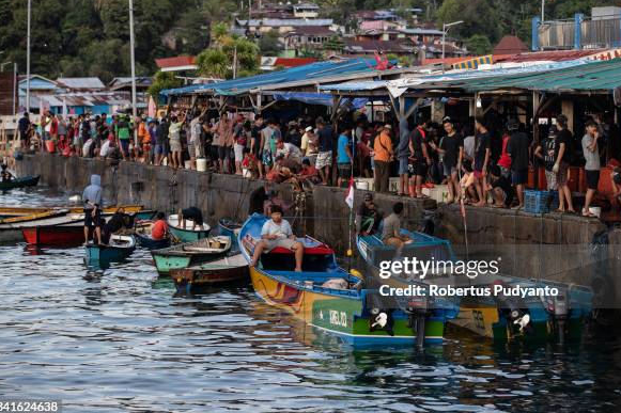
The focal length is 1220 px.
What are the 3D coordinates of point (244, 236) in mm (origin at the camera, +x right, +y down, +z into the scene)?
(-1485, 670, 27264)

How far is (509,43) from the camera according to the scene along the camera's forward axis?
195ft

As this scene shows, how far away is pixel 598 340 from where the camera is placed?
21032 mm

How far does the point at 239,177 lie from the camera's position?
122ft

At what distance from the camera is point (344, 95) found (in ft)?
107

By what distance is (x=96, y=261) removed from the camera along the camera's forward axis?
31.3 metres

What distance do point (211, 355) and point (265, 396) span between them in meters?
2.95

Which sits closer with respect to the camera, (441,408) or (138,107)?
(441,408)

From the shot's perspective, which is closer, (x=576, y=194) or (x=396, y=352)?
(x=396, y=352)

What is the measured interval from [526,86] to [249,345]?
793cm

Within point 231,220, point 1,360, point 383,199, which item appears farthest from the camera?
point 231,220

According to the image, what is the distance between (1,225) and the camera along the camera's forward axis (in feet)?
120

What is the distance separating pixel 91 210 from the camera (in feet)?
106

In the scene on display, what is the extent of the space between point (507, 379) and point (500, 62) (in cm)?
1908

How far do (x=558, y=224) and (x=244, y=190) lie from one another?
15.2 m

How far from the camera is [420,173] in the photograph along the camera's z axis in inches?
1112

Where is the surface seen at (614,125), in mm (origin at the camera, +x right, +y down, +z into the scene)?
(6660, -1782, 26714)

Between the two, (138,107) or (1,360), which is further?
(138,107)

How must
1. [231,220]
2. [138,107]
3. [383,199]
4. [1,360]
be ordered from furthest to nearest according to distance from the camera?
1. [138,107]
2. [231,220]
3. [383,199]
4. [1,360]

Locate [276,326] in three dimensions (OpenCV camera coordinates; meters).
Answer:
(-0.65, 2.29, 23.28)

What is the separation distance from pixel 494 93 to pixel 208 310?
797 cm

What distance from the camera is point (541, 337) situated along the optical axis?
20748 mm

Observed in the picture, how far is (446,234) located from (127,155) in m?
25.8
